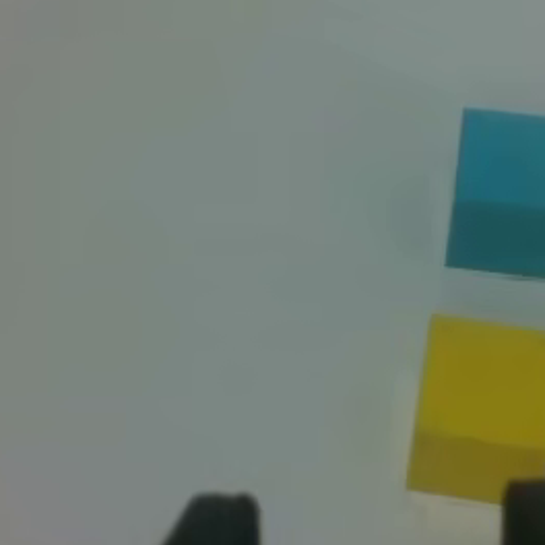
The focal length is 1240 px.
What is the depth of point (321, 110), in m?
0.49
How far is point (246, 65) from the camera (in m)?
0.51
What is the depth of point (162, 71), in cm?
50.6
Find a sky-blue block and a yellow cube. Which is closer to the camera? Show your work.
Sky-blue block: at (519, 159), depth ≈ 41.9 cm
Yellow cube: at (486, 418), depth ≈ 36.1 cm
Compare the depths: 36.1 < 41.9
Answer: yellow cube
